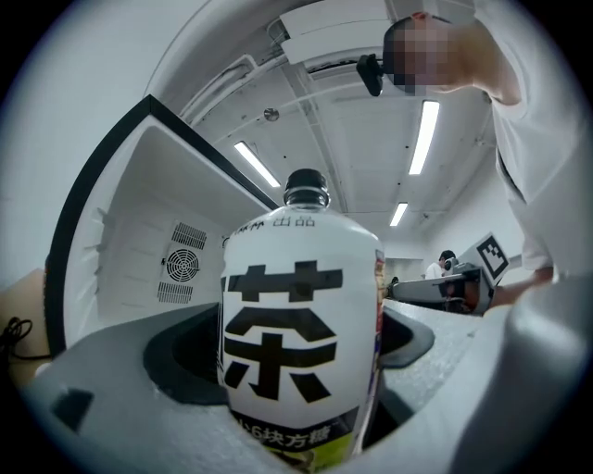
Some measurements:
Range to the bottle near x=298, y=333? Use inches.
2.7 inches
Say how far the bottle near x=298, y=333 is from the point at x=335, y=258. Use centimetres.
4.8 centimetres
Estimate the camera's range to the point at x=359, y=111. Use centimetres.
157.3 centimetres
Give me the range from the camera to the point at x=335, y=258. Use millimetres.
80 millimetres
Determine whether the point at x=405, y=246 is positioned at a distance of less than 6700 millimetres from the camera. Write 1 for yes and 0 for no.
1
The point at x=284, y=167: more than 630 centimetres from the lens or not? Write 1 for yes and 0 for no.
0
